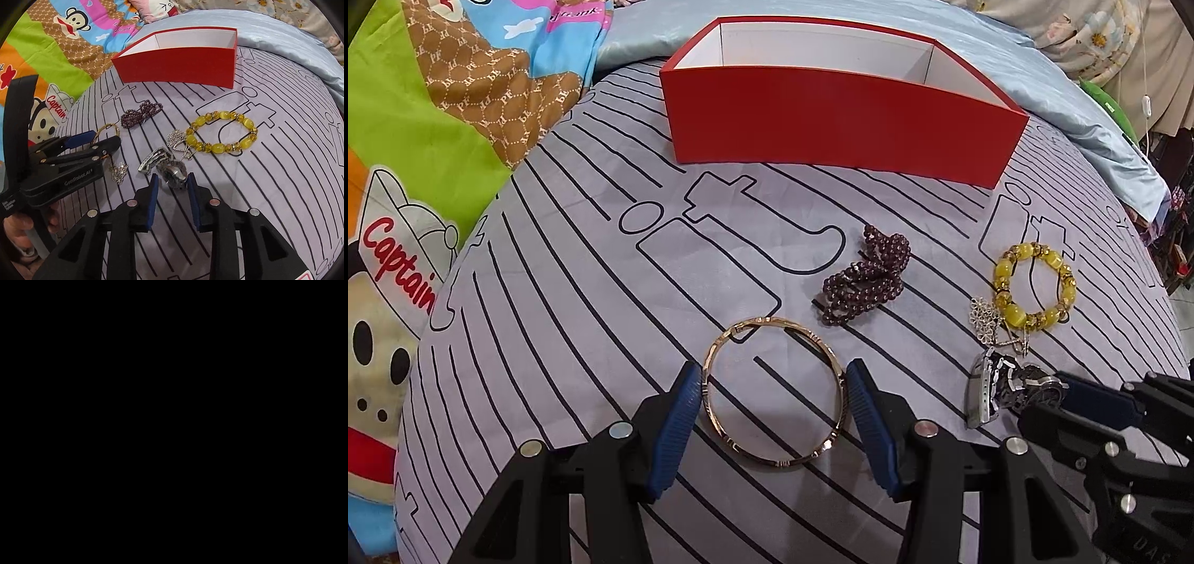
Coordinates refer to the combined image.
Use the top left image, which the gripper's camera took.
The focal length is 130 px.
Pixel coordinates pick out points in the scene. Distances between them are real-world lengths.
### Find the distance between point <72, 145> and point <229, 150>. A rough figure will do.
21 cm.

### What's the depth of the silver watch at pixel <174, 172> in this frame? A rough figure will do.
12 cm.

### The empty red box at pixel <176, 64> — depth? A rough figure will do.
18 cm.

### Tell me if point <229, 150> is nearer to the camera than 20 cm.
Yes.

